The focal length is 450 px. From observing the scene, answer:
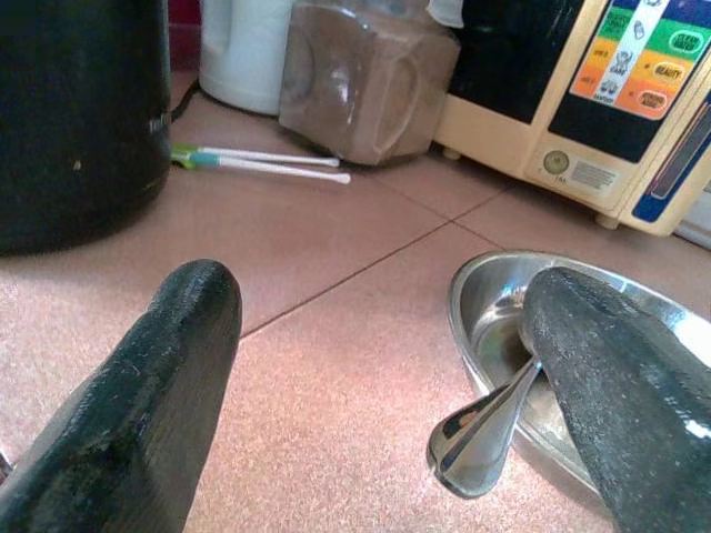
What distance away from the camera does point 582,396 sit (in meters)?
0.081

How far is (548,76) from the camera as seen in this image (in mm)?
346

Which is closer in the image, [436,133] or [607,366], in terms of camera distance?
[607,366]

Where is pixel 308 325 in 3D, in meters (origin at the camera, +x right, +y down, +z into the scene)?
(-0.023, 0.029, 0.208)

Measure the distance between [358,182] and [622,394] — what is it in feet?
0.977

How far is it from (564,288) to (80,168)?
0.649 feet

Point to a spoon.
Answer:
(481, 429)

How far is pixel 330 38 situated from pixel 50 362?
274mm

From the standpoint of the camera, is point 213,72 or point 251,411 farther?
point 213,72

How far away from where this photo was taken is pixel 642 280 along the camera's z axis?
13.05 inches

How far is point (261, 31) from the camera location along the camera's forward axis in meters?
0.378

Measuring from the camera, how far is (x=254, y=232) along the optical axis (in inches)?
10.34

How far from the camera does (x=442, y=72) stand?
36.0cm

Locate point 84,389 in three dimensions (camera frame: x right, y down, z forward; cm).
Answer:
(-3.8, 1.7, 6.2)

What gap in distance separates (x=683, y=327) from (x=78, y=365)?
0.285 m

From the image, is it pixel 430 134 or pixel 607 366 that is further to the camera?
pixel 430 134

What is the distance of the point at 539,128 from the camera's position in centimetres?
36.2

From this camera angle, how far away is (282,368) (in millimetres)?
185
